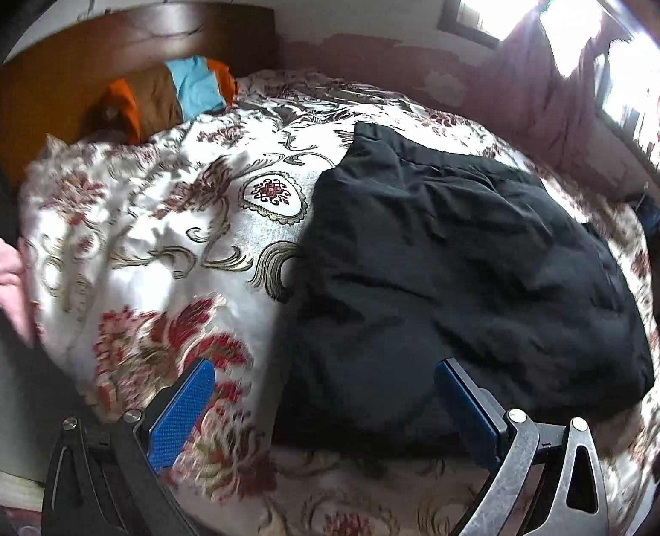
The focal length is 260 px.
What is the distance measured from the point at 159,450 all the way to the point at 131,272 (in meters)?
0.192

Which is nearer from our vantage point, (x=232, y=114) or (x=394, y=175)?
(x=394, y=175)

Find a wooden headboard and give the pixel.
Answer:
[95, 52]

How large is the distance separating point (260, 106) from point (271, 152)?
0.598 meters

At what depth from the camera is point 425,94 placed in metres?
1.041

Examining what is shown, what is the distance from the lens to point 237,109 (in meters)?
0.685

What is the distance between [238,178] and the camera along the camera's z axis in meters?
0.272

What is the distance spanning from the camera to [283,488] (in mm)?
122

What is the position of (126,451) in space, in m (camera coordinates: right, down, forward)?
(-0.052, 0.046, 0.039)

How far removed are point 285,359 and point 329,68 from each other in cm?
148.2

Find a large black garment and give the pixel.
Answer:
(457, 278)

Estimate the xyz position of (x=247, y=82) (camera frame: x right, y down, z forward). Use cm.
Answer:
(-35.5, -82.4, 91.6)

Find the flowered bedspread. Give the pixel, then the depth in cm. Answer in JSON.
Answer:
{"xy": [158, 253], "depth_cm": 20.7}

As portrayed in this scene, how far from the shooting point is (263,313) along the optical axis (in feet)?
0.576

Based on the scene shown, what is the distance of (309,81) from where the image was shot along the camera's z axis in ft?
3.263

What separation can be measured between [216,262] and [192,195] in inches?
6.28

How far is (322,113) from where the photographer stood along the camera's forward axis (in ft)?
2.364

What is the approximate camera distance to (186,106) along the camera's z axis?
0.591 meters

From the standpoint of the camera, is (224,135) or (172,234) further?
(224,135)

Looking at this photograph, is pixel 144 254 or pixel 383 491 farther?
pixel 144 254
